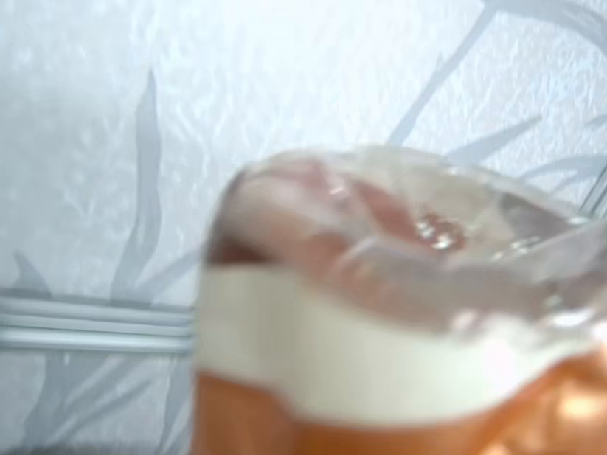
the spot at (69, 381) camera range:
504 millimeters
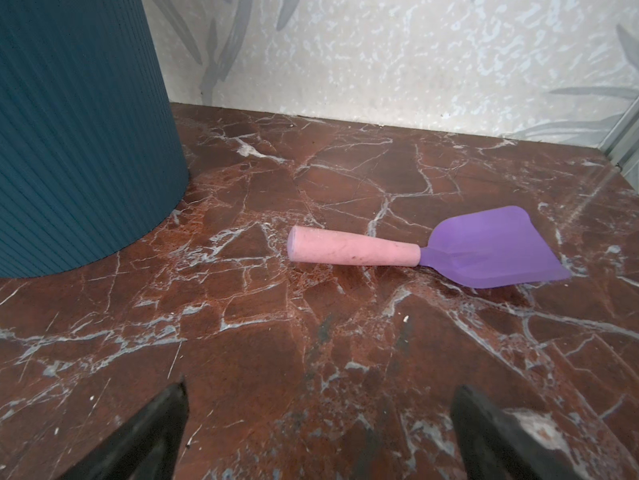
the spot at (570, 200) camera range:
284 millimeters
